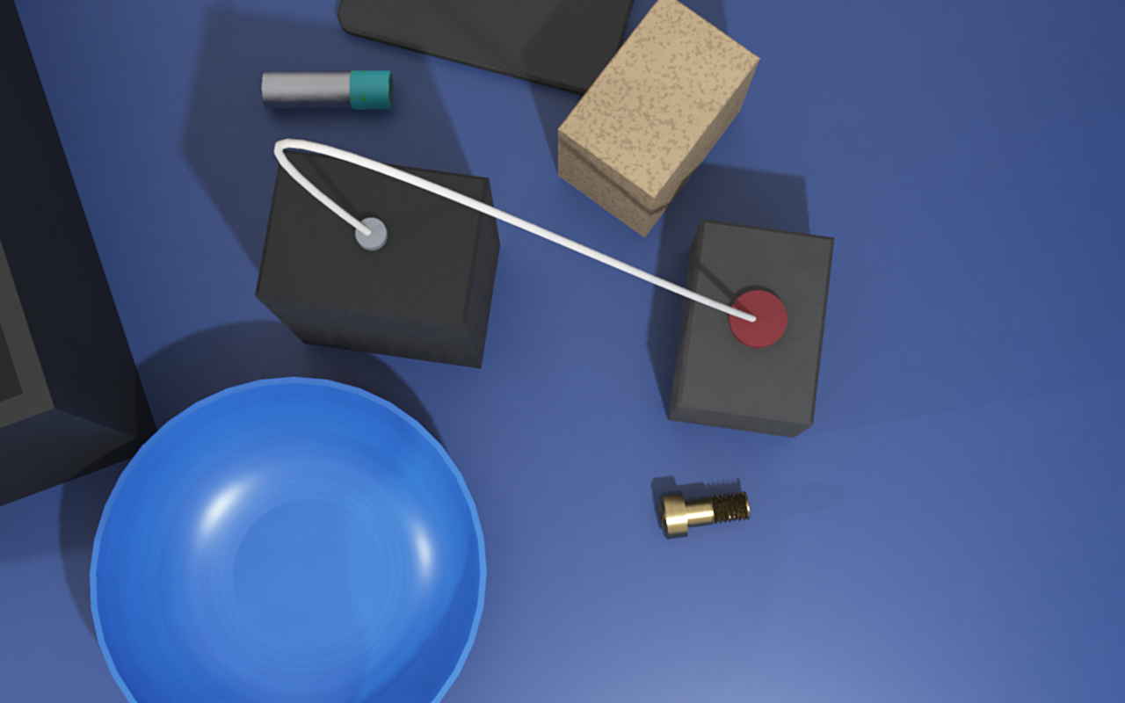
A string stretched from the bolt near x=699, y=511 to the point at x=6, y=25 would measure 45 centimeters.
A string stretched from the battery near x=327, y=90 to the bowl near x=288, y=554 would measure 25 centimeters.
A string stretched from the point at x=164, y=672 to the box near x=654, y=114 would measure 37 centimeters.
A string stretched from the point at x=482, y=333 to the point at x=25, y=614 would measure 28 centimeters.
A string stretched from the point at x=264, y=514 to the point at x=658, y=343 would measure 23 centimeters.
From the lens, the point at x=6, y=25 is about 78 centimeters away.
